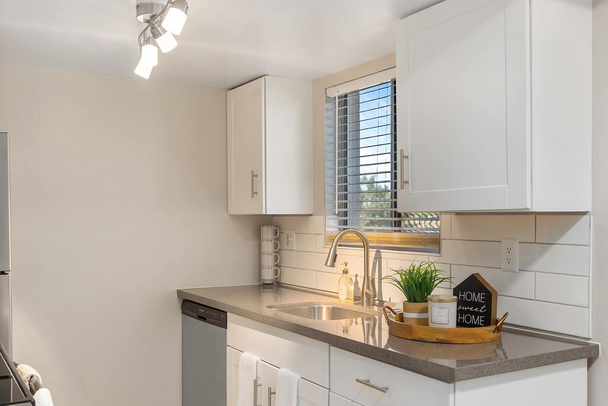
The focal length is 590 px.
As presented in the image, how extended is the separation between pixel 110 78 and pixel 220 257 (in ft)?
4.18

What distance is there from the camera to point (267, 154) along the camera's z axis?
11.1 ft

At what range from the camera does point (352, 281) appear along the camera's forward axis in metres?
3.12

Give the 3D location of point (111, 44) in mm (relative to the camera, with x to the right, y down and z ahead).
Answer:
(-921, -752, 2754)

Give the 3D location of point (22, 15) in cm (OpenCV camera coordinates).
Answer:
(-116, -77, 235)

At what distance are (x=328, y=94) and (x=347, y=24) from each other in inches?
36.4

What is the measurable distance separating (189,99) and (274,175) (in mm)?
762

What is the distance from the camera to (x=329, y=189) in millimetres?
3433

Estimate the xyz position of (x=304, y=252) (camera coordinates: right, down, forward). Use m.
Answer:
(0.00, 0.30, 3.60)

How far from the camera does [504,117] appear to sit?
2.00 m

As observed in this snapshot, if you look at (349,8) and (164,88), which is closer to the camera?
(349,8)

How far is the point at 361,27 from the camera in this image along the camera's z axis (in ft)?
8.32

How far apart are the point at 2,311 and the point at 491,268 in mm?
2056

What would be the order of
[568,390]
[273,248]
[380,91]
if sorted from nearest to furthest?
[568,390]
[380,91]
[273,248]

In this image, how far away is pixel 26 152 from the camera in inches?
122

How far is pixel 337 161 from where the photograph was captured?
3.41 meters

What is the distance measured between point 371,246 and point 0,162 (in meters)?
1.83

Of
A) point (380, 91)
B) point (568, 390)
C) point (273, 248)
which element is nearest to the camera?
point (568, 390)

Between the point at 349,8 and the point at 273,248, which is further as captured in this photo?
the point at 273,248

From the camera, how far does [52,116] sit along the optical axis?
317cm

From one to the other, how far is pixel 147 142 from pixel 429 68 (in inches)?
73.1

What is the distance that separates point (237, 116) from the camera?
3.63 m

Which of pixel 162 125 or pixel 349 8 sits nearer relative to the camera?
pixel 349 8
